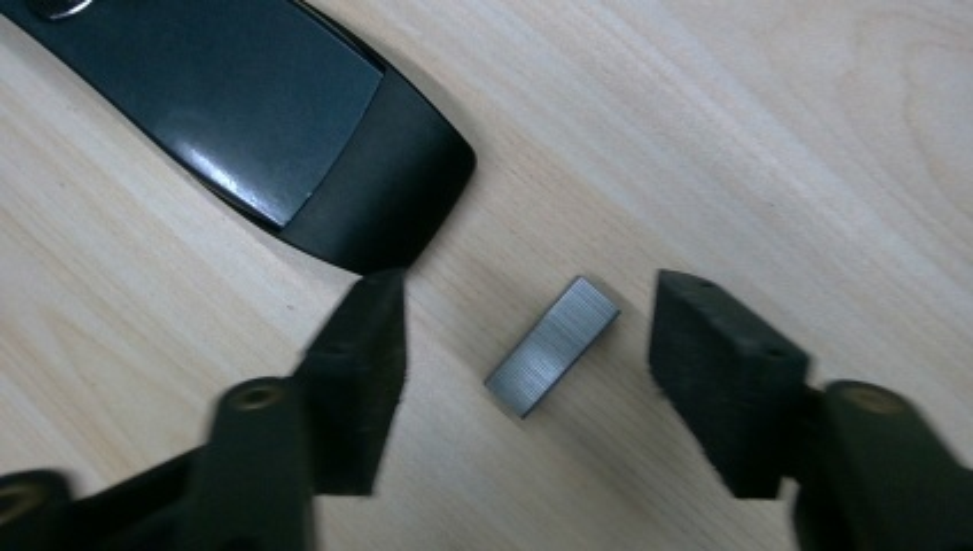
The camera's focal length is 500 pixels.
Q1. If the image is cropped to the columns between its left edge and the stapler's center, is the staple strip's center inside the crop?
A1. No.

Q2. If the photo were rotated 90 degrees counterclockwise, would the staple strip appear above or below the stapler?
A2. Above.

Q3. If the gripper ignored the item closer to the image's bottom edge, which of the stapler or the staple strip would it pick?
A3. The stapler.

